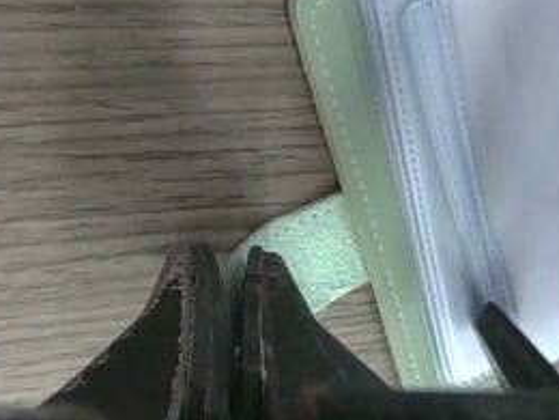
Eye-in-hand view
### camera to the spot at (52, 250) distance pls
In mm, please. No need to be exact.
145 mm.

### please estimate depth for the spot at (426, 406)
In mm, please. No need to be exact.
35 mm.

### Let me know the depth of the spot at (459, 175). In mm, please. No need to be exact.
159 mm.

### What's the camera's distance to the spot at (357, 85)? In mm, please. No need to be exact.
150 mm.

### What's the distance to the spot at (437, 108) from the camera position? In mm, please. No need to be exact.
151 mm.

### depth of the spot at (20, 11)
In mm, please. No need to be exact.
125 mm.

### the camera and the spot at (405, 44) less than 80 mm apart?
No.

